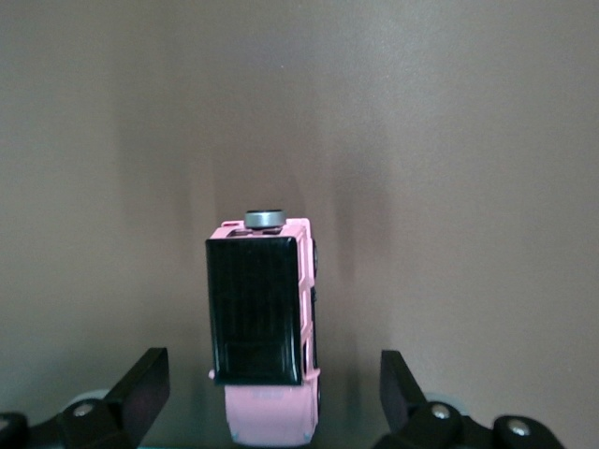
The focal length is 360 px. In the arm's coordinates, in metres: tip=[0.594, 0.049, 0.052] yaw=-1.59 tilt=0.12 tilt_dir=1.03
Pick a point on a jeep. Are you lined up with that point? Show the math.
Jeep: pixel (264, 327)
Where the gripper would land: (277, 357)
Offset right in the image ≈ -0.001 m
Offset up in the image ≈ 0.021 m
Image right, in the arm's axes = (cos(yaw), sin(yaw)) = (cos(-1.59), sin(-1.59)) = (-0.019, -1.000)
Image up, in the arm's axes = (-sin(yaw), cos(yaw)) = (1.000, -0.019)
Move = offset right × image right + offset up × image up = -0.001 × (-0.019, -1.000) + 0.021 × (1.000, -0.019) = (0.021, 0.001) m
New position = tip + move = (0.594, 0.049) + (0.021, 0.001) = (0.615, 0.050) m
Distance to move = √(0.021² + 0.001²) = 0.021 m
Lined up (within 0.02 m)? 0.021 ≥ 0.02, so no
